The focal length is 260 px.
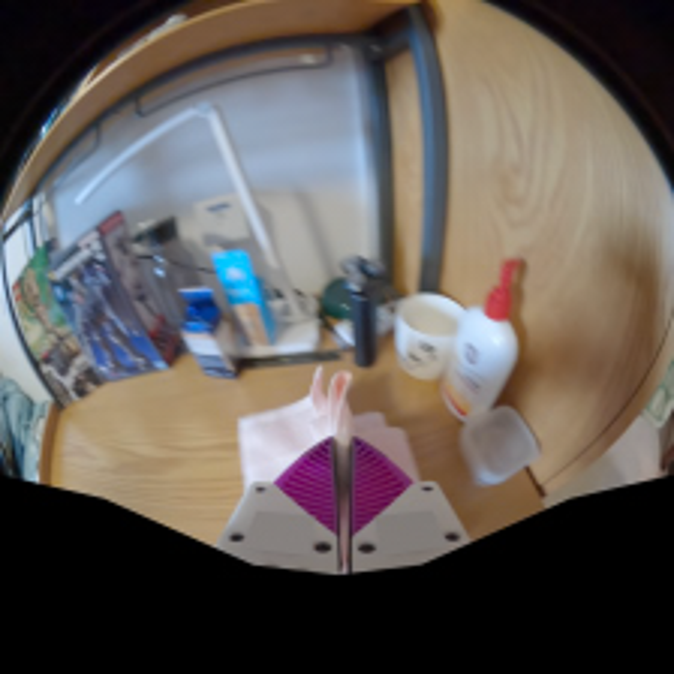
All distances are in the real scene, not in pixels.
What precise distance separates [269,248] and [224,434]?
27.2 cm

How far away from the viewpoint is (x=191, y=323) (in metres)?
0.332

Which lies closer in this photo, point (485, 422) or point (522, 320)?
point (522, 320)

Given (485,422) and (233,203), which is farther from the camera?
(233,203)

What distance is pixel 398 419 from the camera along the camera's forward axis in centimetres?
32.0

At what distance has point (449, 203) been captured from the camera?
297 mm

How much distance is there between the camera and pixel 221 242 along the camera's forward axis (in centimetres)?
42.6

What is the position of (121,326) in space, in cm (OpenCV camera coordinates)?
(-37.0, -1.7, 33.5)

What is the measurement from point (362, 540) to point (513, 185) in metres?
0.296

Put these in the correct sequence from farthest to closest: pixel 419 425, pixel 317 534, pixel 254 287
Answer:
pixel 254 287 > pixel 419 425 > pixel 317 534

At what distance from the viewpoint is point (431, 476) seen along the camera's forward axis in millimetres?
255

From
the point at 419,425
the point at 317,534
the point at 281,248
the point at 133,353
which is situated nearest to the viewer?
the point at 317,534

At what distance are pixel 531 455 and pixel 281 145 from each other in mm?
606

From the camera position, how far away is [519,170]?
16.4 cm

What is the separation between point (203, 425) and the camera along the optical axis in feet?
1.087

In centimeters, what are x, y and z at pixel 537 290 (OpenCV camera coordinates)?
(19.6, -4.5, 20.0)

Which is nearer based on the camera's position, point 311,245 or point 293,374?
point 293,374

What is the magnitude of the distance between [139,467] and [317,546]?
1.240 feet

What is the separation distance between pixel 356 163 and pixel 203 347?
436mm

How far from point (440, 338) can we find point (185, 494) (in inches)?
15.03

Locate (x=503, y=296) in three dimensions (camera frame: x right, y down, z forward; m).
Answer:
(0.150, -0.036, 0.202)

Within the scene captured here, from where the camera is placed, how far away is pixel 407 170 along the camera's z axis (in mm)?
369

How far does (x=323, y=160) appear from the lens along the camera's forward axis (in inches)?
16.59
